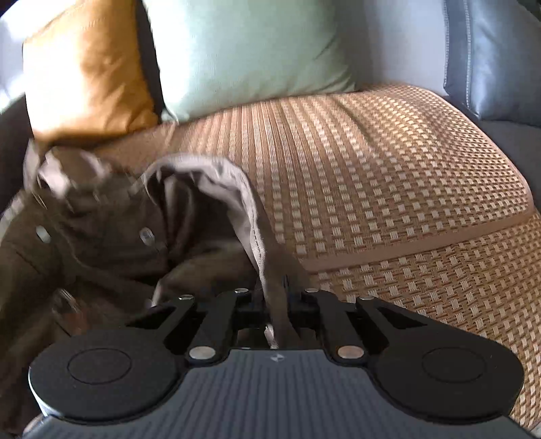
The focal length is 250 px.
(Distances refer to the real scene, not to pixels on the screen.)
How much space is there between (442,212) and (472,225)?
0.137ft

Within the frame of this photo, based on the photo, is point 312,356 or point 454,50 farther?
point 454,50

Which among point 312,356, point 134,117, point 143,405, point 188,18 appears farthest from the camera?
point 134,117

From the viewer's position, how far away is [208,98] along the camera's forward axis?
40.2cm

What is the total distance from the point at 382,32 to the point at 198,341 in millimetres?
627

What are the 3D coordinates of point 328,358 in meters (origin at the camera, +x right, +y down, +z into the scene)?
(0.013, 0.034, 0.055)

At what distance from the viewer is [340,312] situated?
77 millimetres

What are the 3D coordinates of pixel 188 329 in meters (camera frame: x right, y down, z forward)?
(-0.028, 0.034, 0.072)

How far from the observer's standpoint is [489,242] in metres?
0.20

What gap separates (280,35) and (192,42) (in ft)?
0.49

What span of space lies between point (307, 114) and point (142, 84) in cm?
34.0

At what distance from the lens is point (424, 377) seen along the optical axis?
42 mm

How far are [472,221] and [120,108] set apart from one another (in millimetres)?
600

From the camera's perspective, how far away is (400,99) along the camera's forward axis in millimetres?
401

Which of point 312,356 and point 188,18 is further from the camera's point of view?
point 188,18

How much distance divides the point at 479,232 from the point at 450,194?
60 millimetres

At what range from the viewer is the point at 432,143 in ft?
1.00

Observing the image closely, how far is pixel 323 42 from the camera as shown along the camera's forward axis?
1.127 ft

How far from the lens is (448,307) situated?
17.5 centimetres

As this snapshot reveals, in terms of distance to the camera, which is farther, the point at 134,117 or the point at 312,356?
the point at 134,117

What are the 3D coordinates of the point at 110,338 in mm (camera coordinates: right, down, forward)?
(-46, 32, 54)

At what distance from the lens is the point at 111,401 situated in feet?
0.11

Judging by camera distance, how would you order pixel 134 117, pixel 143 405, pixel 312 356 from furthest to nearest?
pixel 134 117, pixel 312 356, pixel 143 405
